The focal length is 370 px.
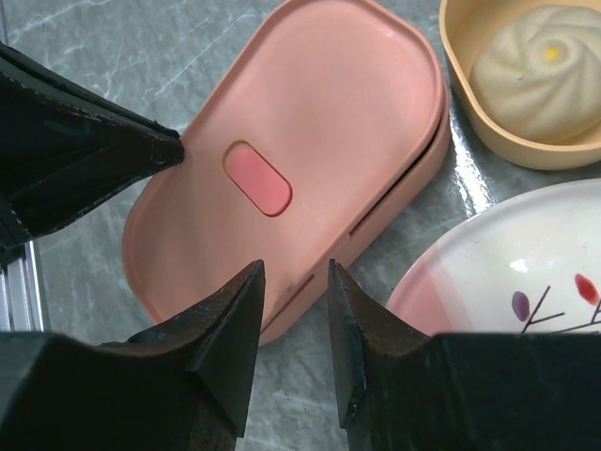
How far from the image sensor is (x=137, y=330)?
0.888ft

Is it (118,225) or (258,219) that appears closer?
(258,219)

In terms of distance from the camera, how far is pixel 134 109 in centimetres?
29.6

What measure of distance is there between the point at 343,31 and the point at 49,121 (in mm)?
128

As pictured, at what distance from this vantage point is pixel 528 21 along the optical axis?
15.2cm

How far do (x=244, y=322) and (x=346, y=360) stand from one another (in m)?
0.04

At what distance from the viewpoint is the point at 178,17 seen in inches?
11.27

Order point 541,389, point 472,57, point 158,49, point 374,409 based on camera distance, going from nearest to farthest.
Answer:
point 541,389, point 374,409, point 472,57, point 158,49

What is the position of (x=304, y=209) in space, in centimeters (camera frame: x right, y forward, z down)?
(-0.1, 17.0, -0.6)

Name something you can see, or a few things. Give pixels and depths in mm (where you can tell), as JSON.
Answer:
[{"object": "pink lunch box", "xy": [310, 160], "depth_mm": 171}, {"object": "beige bun", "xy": [545, 61], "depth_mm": 144}, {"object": "open yellow tray", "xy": [454, 85]}, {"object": "plate", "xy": [507, 272], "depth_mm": 170}]

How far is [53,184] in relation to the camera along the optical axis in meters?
0.15

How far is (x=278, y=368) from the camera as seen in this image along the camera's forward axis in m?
0.22

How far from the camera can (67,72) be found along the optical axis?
1.113 feet

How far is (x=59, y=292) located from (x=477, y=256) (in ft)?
1.07

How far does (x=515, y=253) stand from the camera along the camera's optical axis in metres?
0.17

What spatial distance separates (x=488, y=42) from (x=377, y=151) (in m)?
0.07

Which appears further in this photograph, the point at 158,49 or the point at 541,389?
the point at 158,49

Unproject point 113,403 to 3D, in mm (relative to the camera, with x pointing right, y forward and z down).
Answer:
(-24, 46, 23)
